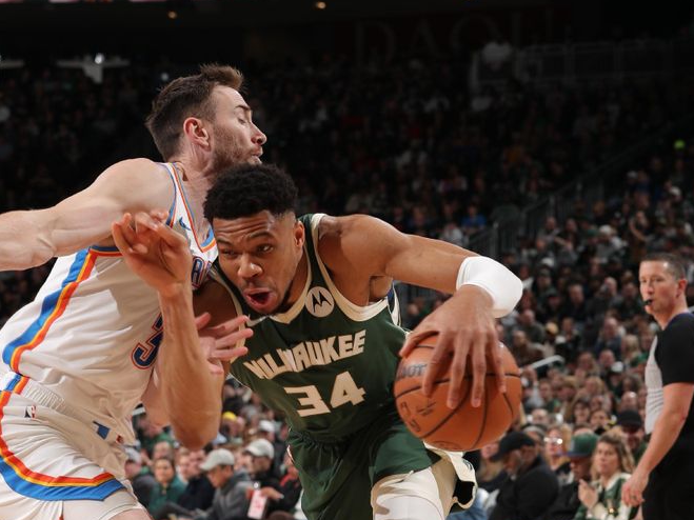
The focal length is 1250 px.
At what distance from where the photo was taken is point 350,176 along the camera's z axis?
1999 centimetres

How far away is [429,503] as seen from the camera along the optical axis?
4.13 meters

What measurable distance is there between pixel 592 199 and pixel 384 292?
44.1 ft

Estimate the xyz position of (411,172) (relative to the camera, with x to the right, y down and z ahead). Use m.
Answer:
(1.00, -1.37, 19.47)

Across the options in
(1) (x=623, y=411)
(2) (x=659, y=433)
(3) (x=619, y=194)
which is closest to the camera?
(2) (x=659, y=433)

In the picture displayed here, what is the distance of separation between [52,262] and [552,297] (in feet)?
29.4

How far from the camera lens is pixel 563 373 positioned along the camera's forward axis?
12536mm

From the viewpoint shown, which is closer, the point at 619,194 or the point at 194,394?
the point at 194,394

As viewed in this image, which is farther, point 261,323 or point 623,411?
point 623,411

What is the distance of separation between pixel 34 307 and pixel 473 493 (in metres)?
1.68

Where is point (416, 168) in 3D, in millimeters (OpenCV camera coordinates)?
(1083, -1420, 19514)

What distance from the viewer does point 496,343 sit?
3.17 meters

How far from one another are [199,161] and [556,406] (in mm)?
7030

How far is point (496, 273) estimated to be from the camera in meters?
3.52

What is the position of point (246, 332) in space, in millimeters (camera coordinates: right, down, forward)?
(-308, 222, 3865)

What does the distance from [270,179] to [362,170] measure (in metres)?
16.1

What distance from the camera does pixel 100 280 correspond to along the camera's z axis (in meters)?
3.97

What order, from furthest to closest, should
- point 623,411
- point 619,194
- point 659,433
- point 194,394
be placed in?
point 619,194 → point 623,411 → point 659,433 → point 194,394

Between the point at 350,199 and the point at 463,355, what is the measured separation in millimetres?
16162

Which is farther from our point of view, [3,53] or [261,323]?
[3,53]

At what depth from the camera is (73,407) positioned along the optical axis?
13.0ft

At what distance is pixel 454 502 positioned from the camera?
4514mm

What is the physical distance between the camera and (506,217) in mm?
16856
